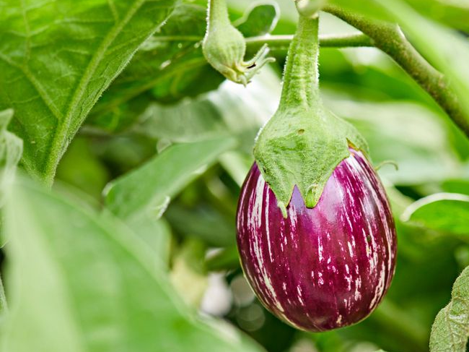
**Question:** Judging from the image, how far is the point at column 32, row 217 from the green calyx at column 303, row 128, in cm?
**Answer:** That's roughly 22.4 cm.

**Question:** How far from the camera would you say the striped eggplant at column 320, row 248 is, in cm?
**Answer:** About 63.6 cm from the camera.

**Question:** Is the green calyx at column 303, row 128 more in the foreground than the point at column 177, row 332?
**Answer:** No.

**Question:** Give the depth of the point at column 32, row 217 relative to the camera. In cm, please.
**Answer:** About 43.5 cm from the camera.

